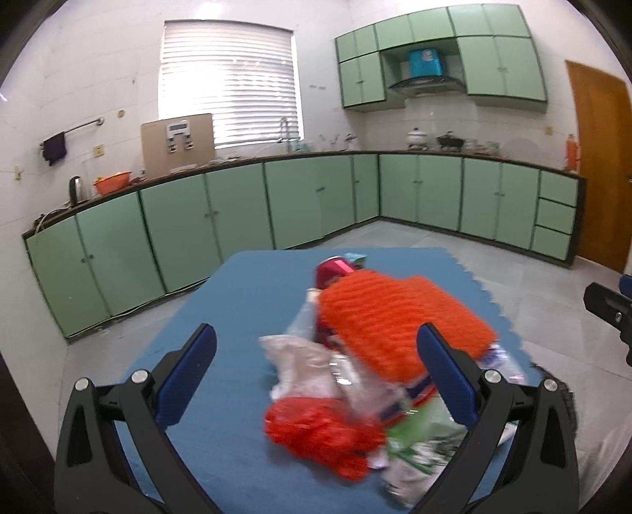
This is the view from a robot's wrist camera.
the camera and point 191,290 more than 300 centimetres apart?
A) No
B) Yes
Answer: A)
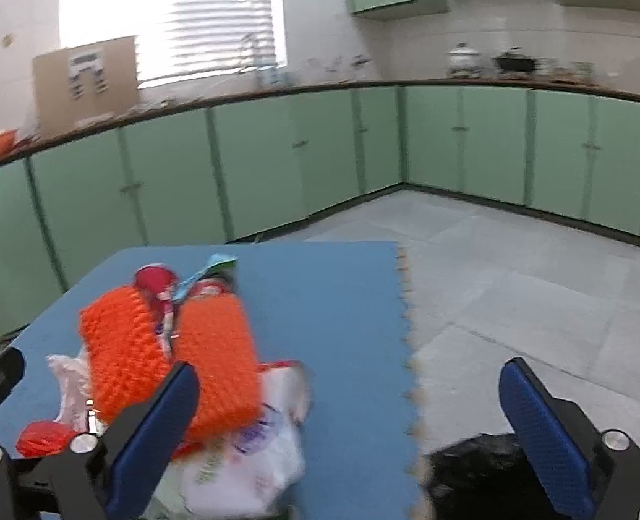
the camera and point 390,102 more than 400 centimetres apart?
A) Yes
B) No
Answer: B)
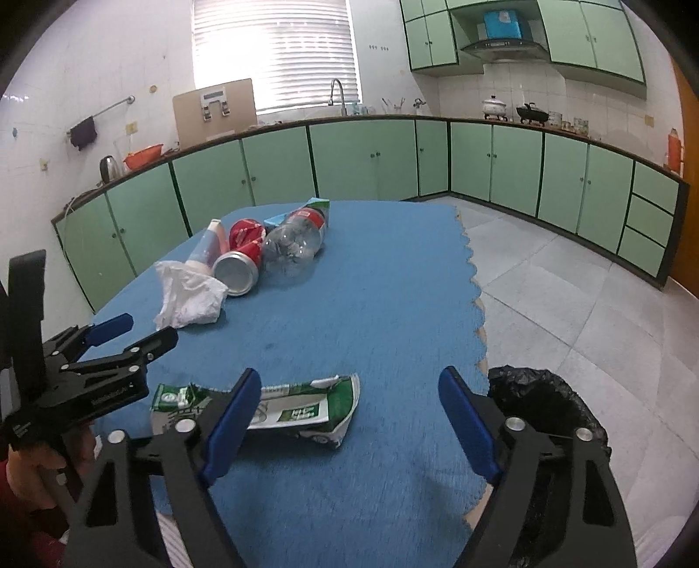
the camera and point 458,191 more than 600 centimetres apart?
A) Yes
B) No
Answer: B)
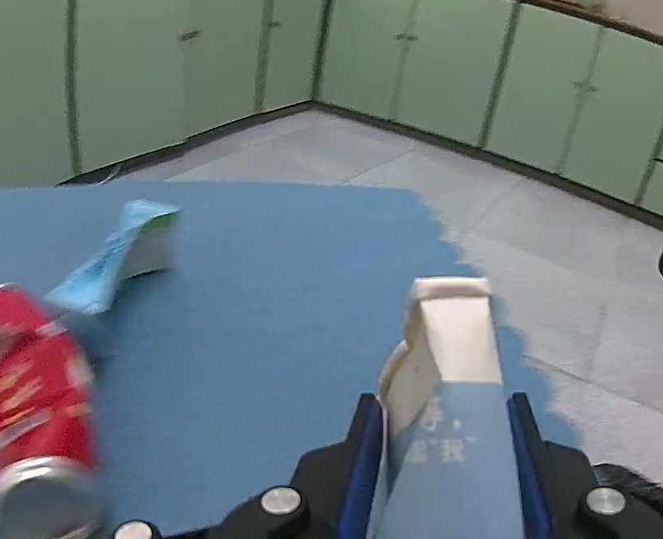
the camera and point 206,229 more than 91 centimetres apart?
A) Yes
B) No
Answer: B)
